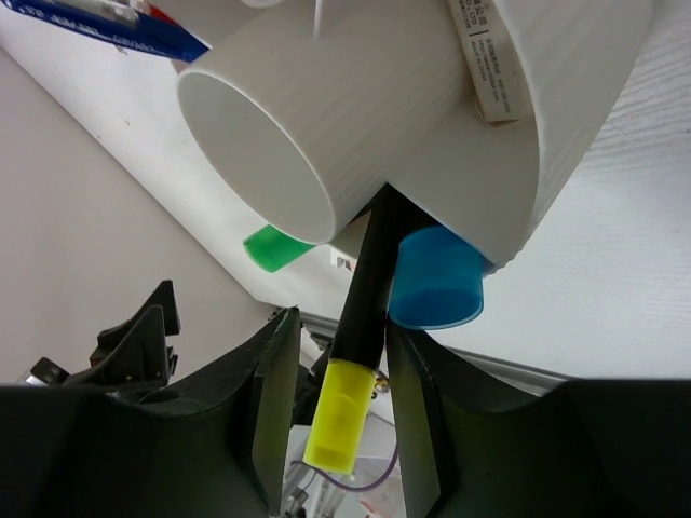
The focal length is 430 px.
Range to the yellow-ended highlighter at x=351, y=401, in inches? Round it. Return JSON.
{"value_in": 5}
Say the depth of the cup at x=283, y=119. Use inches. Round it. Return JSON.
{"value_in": 4}
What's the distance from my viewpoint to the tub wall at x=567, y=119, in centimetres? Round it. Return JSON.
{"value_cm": 9}
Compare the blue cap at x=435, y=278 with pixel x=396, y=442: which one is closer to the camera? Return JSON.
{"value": "pixel x=396, y=442"}
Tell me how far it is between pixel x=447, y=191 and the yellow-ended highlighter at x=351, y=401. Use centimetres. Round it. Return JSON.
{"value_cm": 7}
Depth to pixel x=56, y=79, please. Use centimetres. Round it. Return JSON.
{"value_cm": 70}
